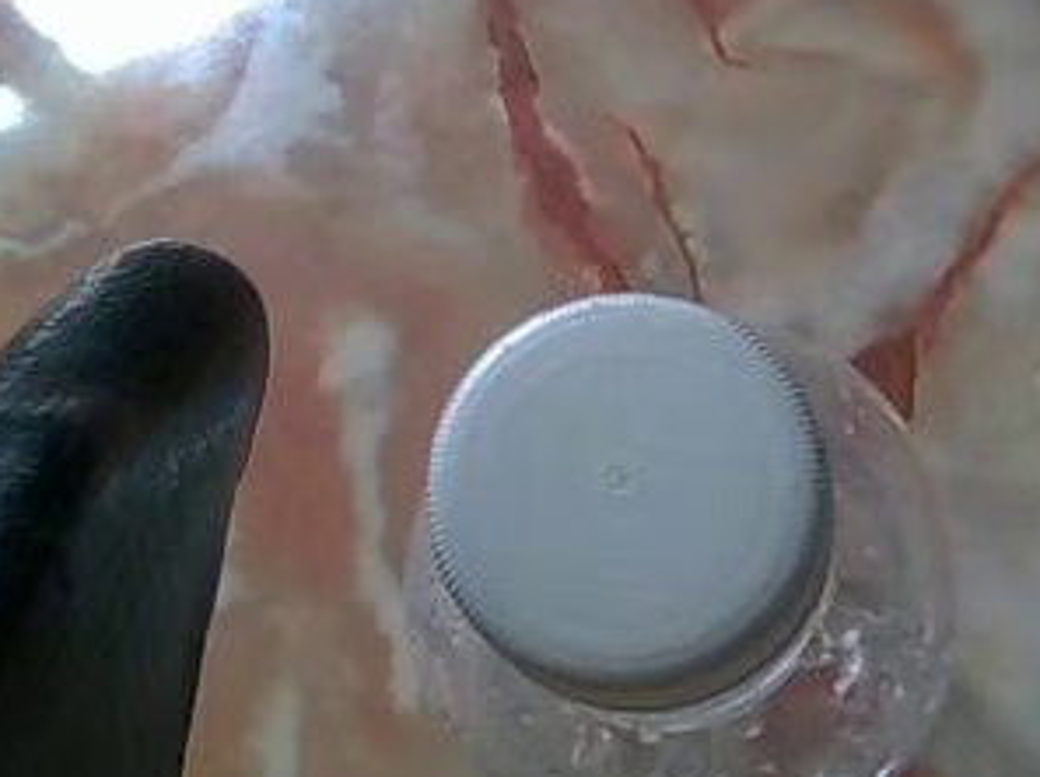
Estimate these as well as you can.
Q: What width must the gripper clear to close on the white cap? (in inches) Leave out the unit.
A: 1.1
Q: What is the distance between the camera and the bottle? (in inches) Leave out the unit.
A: 3.6
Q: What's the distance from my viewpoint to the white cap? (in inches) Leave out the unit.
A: 3.8
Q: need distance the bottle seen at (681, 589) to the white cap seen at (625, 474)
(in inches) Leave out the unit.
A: 0.3
